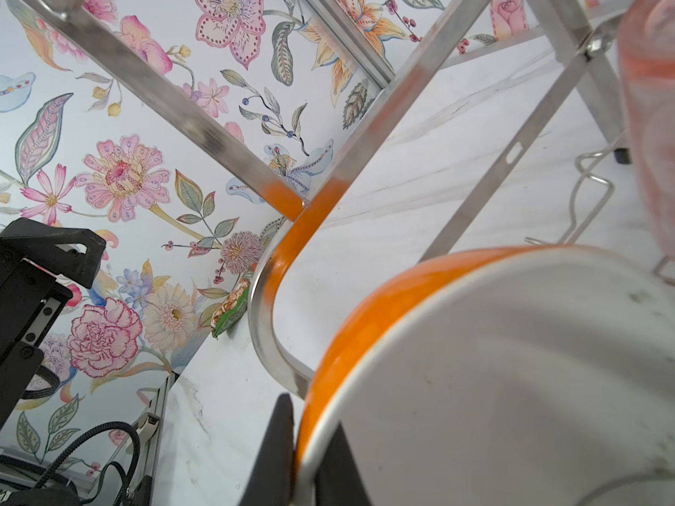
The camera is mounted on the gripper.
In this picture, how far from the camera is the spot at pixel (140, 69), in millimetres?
106 mm
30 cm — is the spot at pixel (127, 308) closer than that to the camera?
No
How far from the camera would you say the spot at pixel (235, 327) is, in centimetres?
53.3 cm
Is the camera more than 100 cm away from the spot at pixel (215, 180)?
No
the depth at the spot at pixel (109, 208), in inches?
21.2 in
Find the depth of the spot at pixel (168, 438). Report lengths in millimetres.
494 mm
